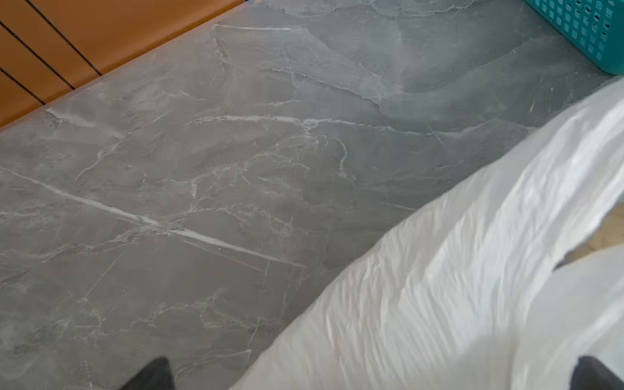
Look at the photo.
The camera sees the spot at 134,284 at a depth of 39 centimeters.
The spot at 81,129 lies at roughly 49 centimeters from the camera.
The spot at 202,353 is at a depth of 35 centimeters.
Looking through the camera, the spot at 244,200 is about 39 centimeters away.
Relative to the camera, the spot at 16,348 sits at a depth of 40 centimeters.
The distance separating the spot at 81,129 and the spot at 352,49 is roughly 31 centimeters.
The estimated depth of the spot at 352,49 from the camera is 44 centimeters.
